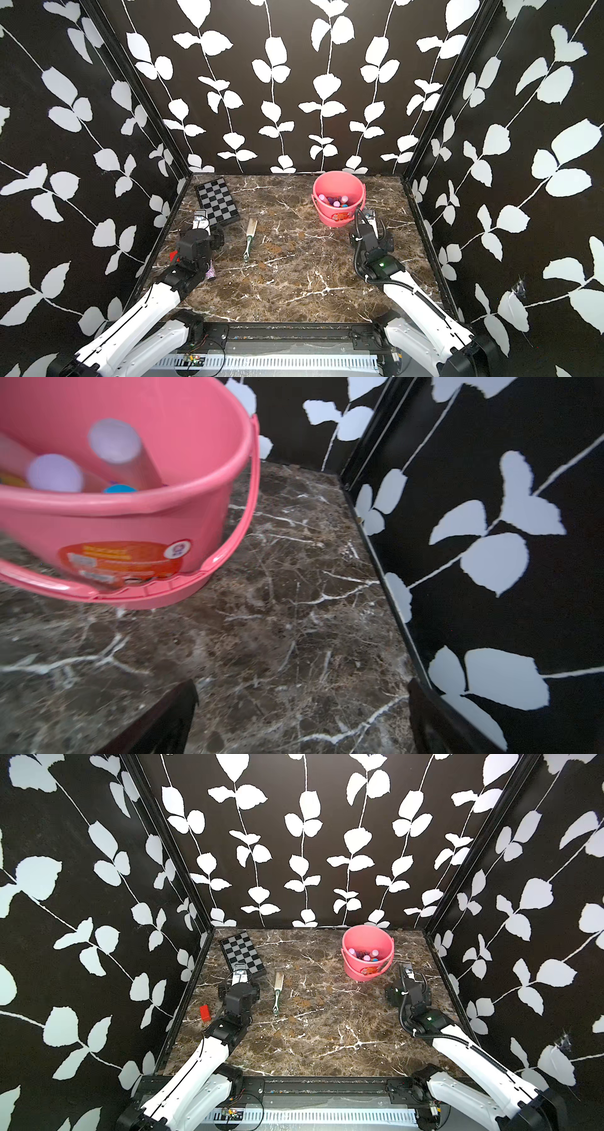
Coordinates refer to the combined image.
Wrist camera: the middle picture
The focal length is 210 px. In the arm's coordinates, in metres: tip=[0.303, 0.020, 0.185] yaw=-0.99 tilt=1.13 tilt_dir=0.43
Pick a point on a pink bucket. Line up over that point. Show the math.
Pink bucket: pixel (130, 524)
Where the gripper would land: (251, 719)
Gap right in the image ≈ -0.104 m
Gap up in the image ≈ 0.082 m
Image right, in the arm's axes = (cos(yaw), sin(yaw)) = (cos(-0.99), sin(-0.99)) = (0.549, -0.836)
Image up, in the arm's axes = (-sin(yaw), cos(yaw)) = (0.836, 0.549)
Move = gap right × image right + gap up × image up = -0.104 × (0.549, -0.836) + 0.082 × (0.836, 0.549) = (0.011, 0.132) m
New position = tip + move = (0.303, 0.020) + (0.011, 0.132) = (0.314, 0.152) m
Length of the move = √(0.011² + 0.132²) = 0.132 m
Lined up before moving (within 0.02 m)? 0.132 ≥ 0.02, so no
